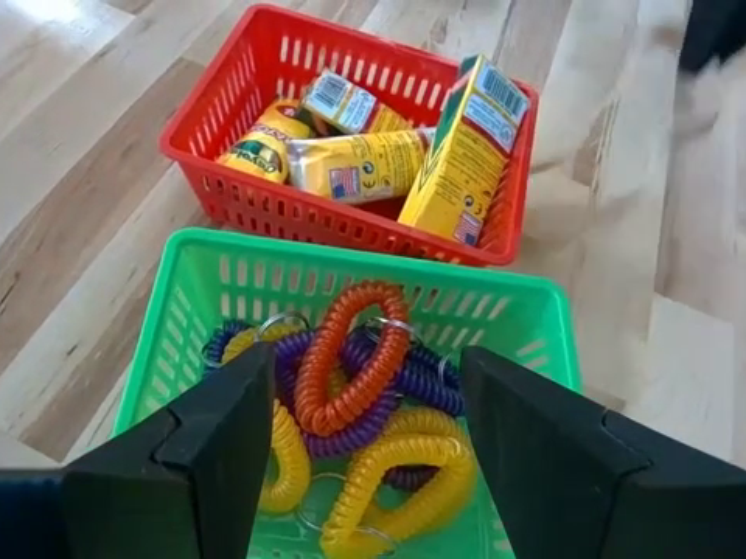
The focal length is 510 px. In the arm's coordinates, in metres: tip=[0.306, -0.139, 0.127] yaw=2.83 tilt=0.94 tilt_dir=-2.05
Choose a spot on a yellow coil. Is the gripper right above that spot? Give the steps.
Yellow coil: at (425, 440)
Going straight down, the gripper lands at: (298, 457)
Gap right in the picture ≈ 0.043 m
Gap up in the picture ≈ 0.007 m
Picture right, in the arm's axes = (cos(yaw), sin(yaw)) = (cos(2.83), sin(2.83)) = (-0.952, 0.307)
Picture up, in the arm's axes = (-sin(yaw), cos(yaw)) = (-0.307, -0.952)
Move = gap right · picture right + gap up · picture up = 0.043 · (-0.952, 0.307) + 0.007 · (-0.307, -0.952) = (-0.043, 0.007) m
Goal = tip + move = (0.306, -0.139) + (-0.043, 0.007) = (0.263, -0.132) m
Length of the move = √((-0.043)² + 0.007²) = 0.044 m
Lined up (within 0.02 m)? 0.044 ≥ 0.02, so no
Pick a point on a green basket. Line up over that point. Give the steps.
Green basket: at (230, 277)
Going straight down, the gripper lands at: (298, 457)
Gap right in the picture ≈ -0.030 m
Gap up in the picture ≈ 0.069 m
Picture right, in the arm's axes = (cos(yaw), sin(yaw)) = (cos(2.83), sin(2.83)) = (-0.952, 0.307)
Picture up, in the arm's axes = (-sin(yaw), cos(yaw)) = (-0.307, -0.952)
Move = gap right · picture right + gap up · picture up = -0.030 · (-0.952, 0.307) + 0.069 · (-0.307, -0.952) = (0.007, -0.075) m
Goal = tip + move = (0.306, -0.139) + (0.007, -0.075) = (0.313, -0.214) m
Length of the move = √(0.007² + (-0.075)²) = 0.075 m
Already lined up (within 0.02 m)? 0.075 ≥ 0.02, so no
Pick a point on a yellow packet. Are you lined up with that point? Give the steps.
Yellow packet: at (355, 170)
Going straight down, the gripper lands at: (298, 457)
Gap right in the picture ≈ 0.018 m
Gap up in the picture ≈ 0.120 m
Picture right, in the arm's axes = (cos(yaw), sin(yaw)) = (cos(2.83), sin(2.83)) = (-0.952, 0.307)
Picture up, in the arm's axes = (-sin(yaw), cos(yaw)) = (-0.307, -0.952)
Move = gap right · picture right + gap up · picture up = 0.018 · (-0.952, 0.307) + 0.120 · (-0.307, -0.952) = (-0.054, -0.109) m
Goal = tip + move = (0.306, -0.139) + (-0.054, -0.109) = (0.252, -0.248) m
Length of the move = √((-0.054)² + (-0.109)²) = 0.122 m
Lined up (within 0.02 m)? 0.122 ≥ 0.02, so no
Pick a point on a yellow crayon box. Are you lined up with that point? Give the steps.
Yellow crayon box: at (459, 177)
Going straight down, the gripper lands at: (298, 457)
Gap right in the picture ≈ 0.064 m
Gap up in the picture ≈ 0.118 m
Picture right, in the arm's axes = (cos(yaw), sin(yaw)) = (cos(2.83), sin(2.83)) = (-0.952, 0.307)
Picture up, in the arm's axes = (-sin(yaw), cos(yaw)) = (-0.307, -0.952)
Move = gap right · picture right + gap up · picture up = 0.064 · (-0.952, 0.307) + 0.118 · (-0.307, -0.952) = (-0.097, -0.093) m
Goal = tip + move = (0.306, -0.139) + (-0.097, -0.093) = (0.209, -0.232) m
Length of the move = √((-0.097)² + (-0.093)²) = 0.134 m
Lined up (within 0.02 m)? 0.134 ≥ 0.02, so no
